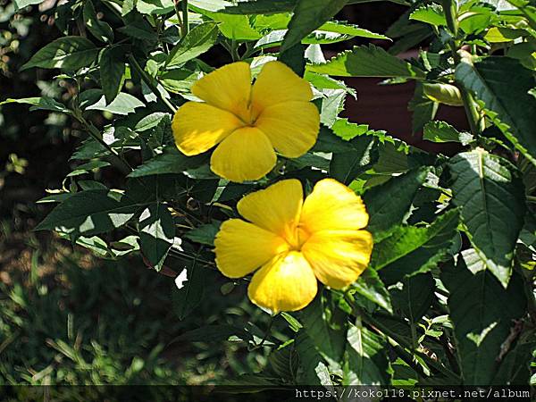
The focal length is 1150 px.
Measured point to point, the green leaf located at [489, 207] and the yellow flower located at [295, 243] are 72 mm apart.
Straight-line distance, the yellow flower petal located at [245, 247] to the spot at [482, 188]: 91 mm.
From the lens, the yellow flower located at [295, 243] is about 421 mm away.
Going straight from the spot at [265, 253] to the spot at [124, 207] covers 111 mm.
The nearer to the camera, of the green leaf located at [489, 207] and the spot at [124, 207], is the green leaf located at [489, 207].
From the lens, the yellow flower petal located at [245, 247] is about 417 mm away.
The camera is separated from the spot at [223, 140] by 437 mm.
